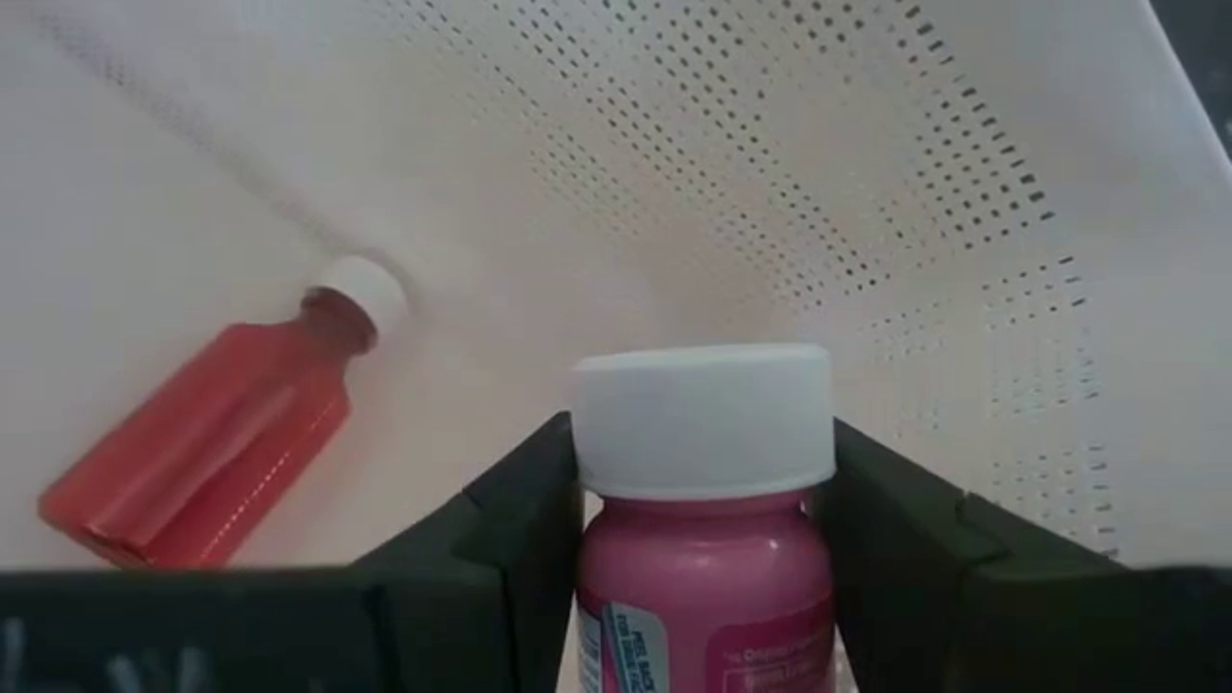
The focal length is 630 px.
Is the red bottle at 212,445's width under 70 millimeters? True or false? true
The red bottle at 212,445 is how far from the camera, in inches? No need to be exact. 7
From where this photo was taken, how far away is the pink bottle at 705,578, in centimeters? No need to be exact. 8
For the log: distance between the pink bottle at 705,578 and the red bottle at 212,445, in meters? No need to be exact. 0.16
